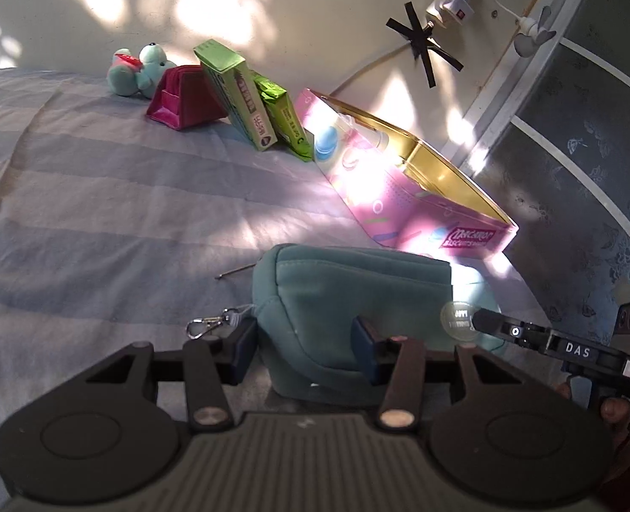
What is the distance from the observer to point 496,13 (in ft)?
1.56

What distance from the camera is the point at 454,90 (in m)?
0.62

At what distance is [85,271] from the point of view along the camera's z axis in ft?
0.46

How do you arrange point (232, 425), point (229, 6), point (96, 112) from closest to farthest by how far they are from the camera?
point (232, 425) → point (96, 112) → point (229, 6)

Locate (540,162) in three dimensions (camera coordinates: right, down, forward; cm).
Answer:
(52.3, -21.2, 57.4)

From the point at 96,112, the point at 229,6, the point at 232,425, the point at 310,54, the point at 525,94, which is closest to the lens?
the point at 232,425

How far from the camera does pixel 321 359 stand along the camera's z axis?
5.16 inches

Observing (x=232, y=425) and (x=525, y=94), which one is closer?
(x=232, y=425)

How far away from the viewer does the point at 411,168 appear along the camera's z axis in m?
0.64

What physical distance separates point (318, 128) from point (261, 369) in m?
0.34

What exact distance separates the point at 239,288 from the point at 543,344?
0.21 m

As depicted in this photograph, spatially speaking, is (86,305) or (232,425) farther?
(86,305)

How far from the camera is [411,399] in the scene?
0.219 ft

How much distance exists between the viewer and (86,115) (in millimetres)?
242

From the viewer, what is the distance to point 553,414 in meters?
0.05

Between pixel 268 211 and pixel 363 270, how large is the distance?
121 millimetres

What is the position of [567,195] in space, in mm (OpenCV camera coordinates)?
(553, -129, 519)

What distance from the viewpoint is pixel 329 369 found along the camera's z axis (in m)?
0.13

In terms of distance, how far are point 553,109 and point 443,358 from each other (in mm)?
779

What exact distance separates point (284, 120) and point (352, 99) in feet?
1.00

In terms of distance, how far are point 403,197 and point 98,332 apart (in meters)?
0.26

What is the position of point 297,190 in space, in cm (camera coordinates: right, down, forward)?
(-1.8, -6.6, 31.7)
